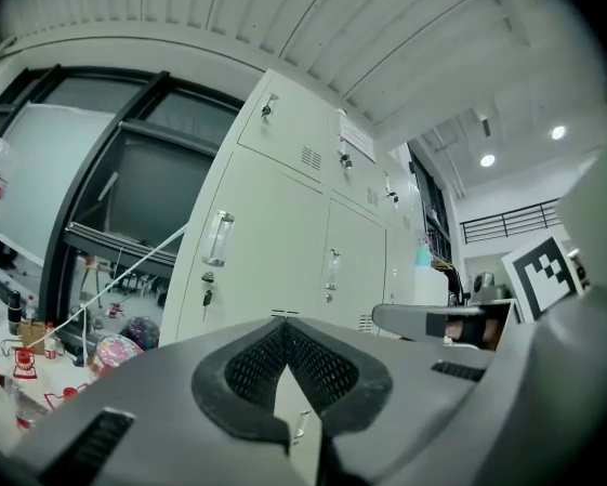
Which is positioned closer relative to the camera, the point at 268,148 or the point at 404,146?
the point at 268,148

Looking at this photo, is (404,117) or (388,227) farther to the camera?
(404,117)

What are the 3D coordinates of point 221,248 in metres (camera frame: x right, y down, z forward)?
(-0.155, 0.011, 0.285)

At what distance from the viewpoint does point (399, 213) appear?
2.321 feet

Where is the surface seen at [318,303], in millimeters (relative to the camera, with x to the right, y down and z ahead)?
(38, 149, 390)

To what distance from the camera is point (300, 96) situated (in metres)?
0.483

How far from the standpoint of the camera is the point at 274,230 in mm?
351

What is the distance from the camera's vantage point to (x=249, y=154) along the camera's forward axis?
1.123 ft

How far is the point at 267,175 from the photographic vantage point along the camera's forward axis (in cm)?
36.1

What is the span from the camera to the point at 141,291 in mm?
808

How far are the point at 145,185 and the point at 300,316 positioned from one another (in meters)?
1.254

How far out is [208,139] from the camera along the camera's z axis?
1052 millimetres

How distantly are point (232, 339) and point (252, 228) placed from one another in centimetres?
27.0

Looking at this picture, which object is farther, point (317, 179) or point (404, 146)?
point (404, 146)

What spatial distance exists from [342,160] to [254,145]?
0.310 metres

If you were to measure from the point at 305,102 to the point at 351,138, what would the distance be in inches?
9.02

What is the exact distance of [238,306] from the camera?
28.8cm
